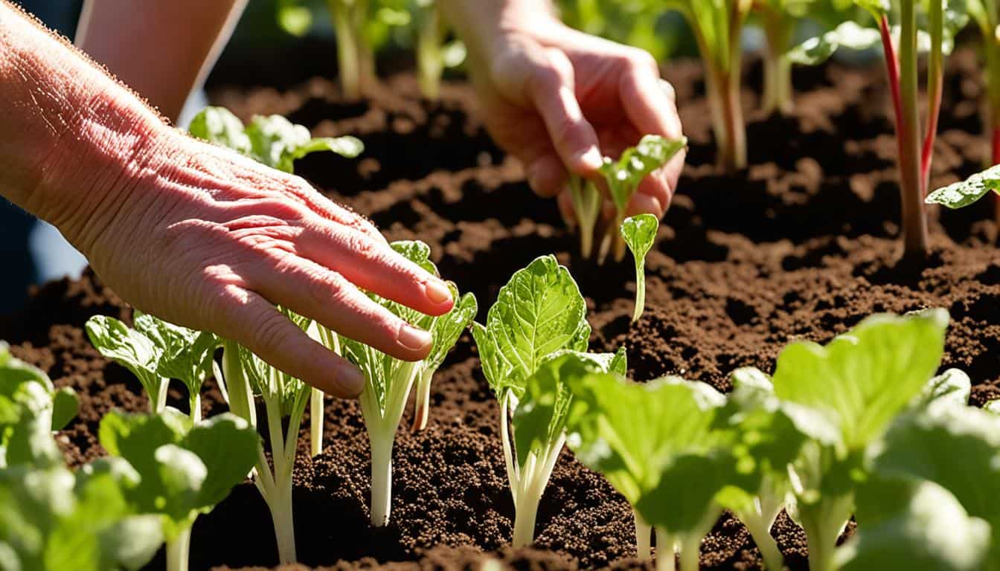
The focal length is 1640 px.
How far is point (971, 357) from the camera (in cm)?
80.9
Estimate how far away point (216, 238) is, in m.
0.731
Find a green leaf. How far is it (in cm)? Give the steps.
Position in the image: (863, 373)
Opposite edges: (793, 405), (947, 325)
Apparent span = sqrt((947 - 793)^2 + (405 - 325)^2) = 174 px
Actual span ≈ 6.3 cm
Depth = focal length * actual span / apparent span = 1640 * 6.3 / 174 = 59.4 cm
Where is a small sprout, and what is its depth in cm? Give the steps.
Position in the image: (631, 179)
Opposite edges: (598, 257), (656, 135)
Apparent span = sqrt((656 - 598)^2 + (257 - 135)^2) = 135 px
Actual span ≈ 7.6 cm
Depth = focal length * actual span / apparent span = 1640 * 7.6 / 135 = 92.3 cm
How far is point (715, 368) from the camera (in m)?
0.851
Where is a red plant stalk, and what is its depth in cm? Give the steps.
Position in the image: (907, 128)
Opposite edges: (901, 2), (915, 258)
Apparent span = sqrt((915 - 901)^2 + (258 - 2)^2) = 256 px
Actual span ≈ 14.3 cm
Depth = focal length * actual span / apparent span = 1640 * 14.3 / 256 = 91.6 cm
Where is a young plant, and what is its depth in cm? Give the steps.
Position in the image: (518, 357)
Opposite edges: (518, 545), (536, 259)
Apparent span = sqrt((536 - 518)^2 + (545 - 259)^2) = 287 px
Actual span ≈ 12.9 cm
Depth = focal length * actual span / apparent span = 1640 * 12.9 / 287 = 73.7 cm
